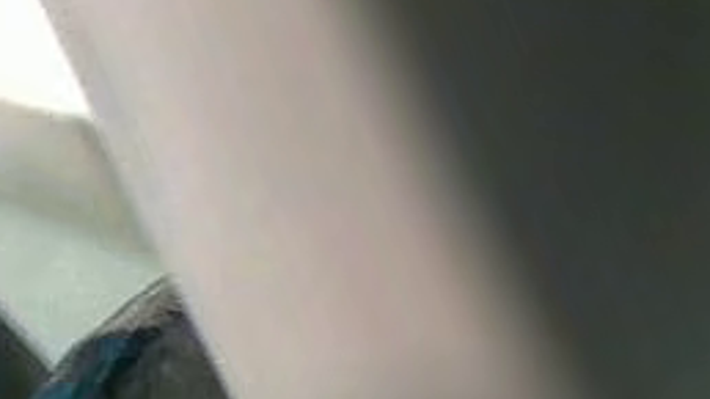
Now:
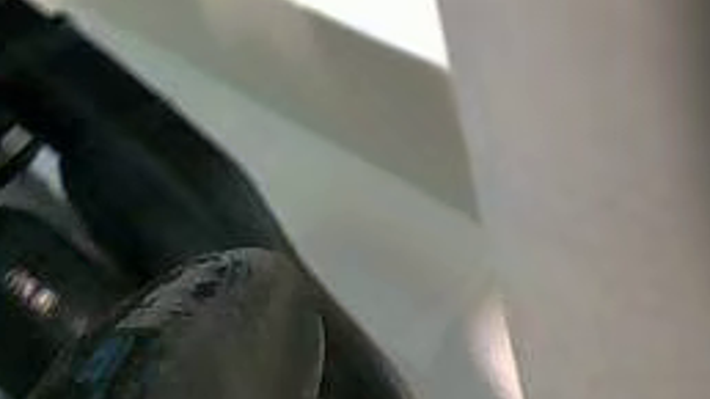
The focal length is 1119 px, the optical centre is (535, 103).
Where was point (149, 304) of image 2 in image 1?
on the gripper
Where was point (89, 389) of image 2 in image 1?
on the gripper
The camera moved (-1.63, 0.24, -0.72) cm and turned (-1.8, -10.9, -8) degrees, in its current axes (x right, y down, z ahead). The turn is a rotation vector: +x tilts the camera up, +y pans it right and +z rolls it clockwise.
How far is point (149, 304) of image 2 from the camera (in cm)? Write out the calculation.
Same point in image 1: it moves with the camera, so can't triangulate
Depth ≈ 8.2 cm
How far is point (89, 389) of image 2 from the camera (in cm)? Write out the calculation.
Same point in image 1: it moves with the camera, so can't triangulate
Depth ≈ 7.1 cm
